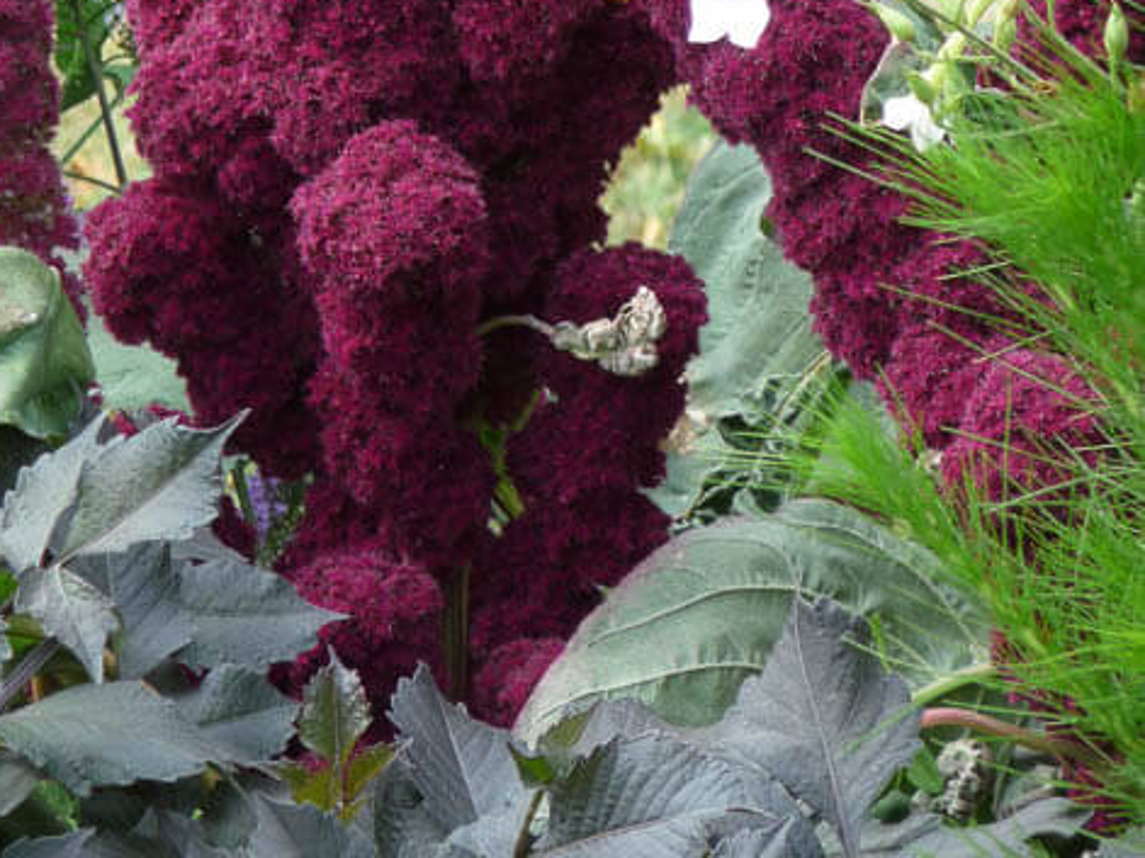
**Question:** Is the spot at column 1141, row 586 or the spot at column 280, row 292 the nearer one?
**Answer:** Checking the spot at column 1141, row 586 against the spot at column 280, row 292, the one with less depth is the spot at column 1141, row 586.

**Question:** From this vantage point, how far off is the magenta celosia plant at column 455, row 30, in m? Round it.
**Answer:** The magenta celosia plant at column 455, row 30 lies at roughly 1.13 meters from the camera.

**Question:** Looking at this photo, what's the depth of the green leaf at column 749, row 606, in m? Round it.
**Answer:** The camera's distance to the green leaf at column 749, row 606 comes out to 1.08 meters.

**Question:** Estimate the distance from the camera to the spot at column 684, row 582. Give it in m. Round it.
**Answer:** The camera is separated from the spot at column 684, row 582 by 1.08 meters.

